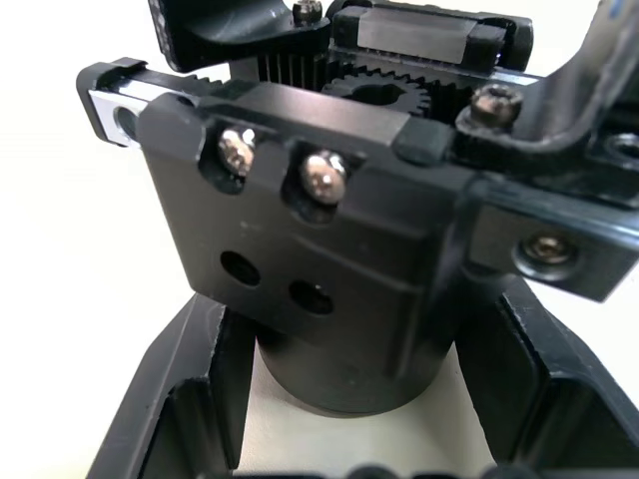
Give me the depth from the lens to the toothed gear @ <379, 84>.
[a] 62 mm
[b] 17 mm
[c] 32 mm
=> a
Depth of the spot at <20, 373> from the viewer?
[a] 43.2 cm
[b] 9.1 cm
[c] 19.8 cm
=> b
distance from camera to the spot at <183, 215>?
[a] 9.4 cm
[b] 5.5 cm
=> b
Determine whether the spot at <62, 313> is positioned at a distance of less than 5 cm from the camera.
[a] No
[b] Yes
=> a
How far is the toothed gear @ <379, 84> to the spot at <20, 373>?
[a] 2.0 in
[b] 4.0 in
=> b
